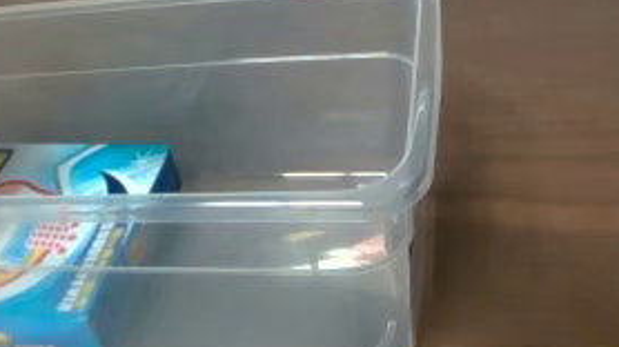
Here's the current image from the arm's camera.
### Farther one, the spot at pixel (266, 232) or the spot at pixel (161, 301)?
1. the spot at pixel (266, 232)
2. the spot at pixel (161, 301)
2

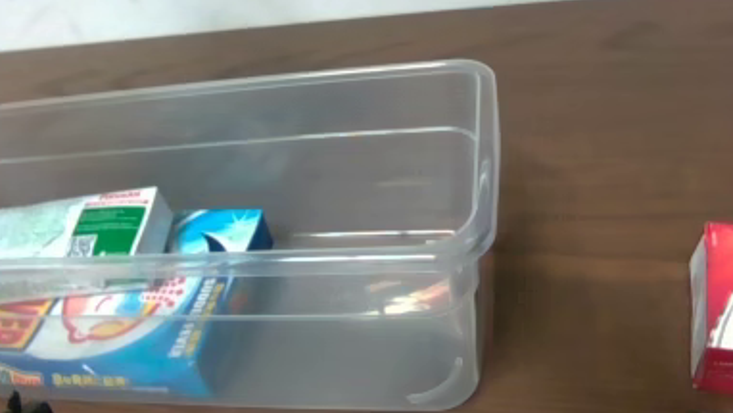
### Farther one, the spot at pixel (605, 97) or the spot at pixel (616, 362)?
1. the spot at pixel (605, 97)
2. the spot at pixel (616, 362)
1

